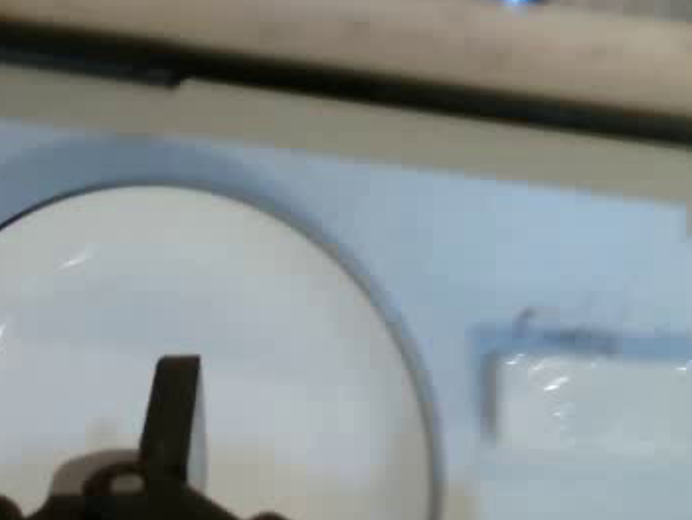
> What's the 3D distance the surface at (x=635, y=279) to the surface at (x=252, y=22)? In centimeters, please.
Measured in 3D, the distance from the surface at (x=635, y=279) to the surface at (x=252, y=22) is 17.4 centimeters.
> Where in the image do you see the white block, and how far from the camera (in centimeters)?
(x=600, y=398), 41.1 centimeters
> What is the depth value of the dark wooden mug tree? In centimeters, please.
This image doesn't seem to have a dark wooden mug tree in it.
